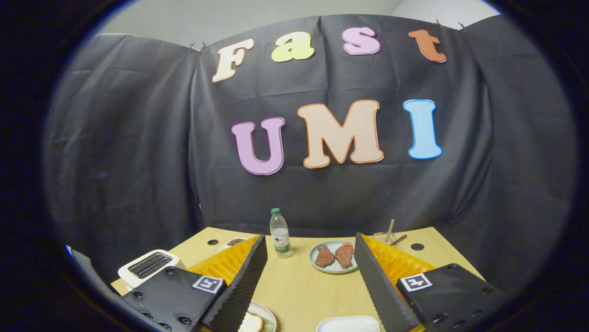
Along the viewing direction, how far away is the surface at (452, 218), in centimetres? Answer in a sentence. The camera is 64.0 cm from the surface at (452, 218).
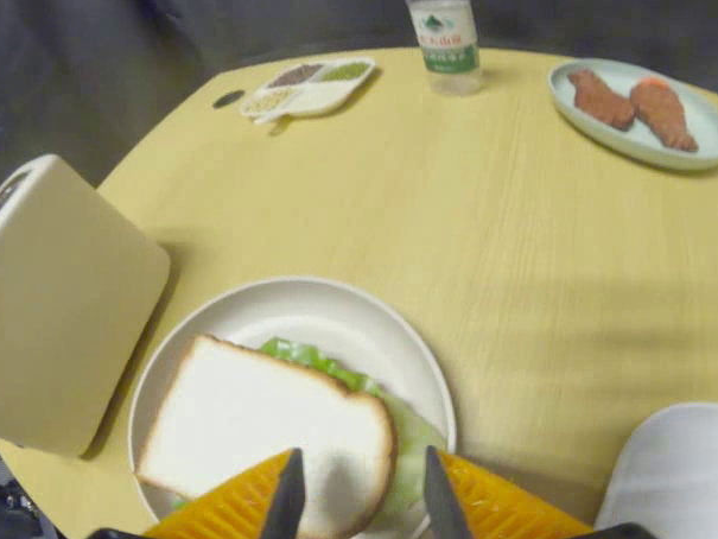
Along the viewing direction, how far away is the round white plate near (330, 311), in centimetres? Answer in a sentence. The camera is 23.6 cm from the round white plate near (330, 311).
